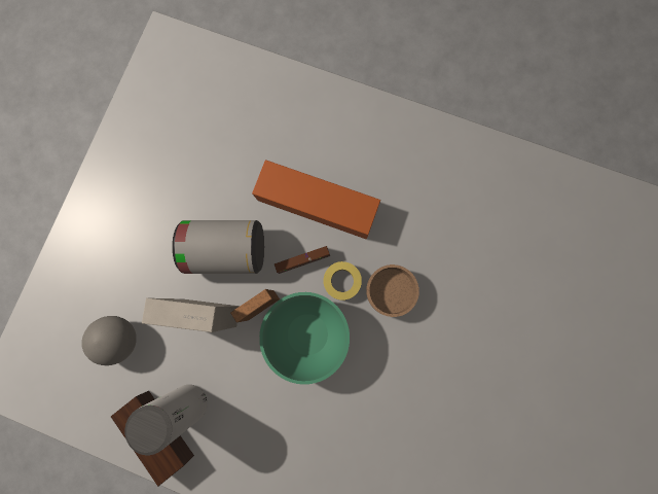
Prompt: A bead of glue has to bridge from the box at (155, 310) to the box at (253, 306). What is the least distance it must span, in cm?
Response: roughly 0.6 cm

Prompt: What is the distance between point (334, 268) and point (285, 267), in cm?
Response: roughly 6.9 cm

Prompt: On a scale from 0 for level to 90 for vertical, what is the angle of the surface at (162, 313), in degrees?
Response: roughly 0 degrees

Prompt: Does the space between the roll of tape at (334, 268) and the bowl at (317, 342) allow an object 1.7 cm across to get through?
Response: nope

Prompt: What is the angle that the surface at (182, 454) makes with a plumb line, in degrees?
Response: roughly 1 degree

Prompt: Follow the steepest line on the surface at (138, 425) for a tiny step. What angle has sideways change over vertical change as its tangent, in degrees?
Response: roughly 90 degrees

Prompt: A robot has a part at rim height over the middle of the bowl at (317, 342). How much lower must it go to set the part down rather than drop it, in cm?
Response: roughly 5.4 cm

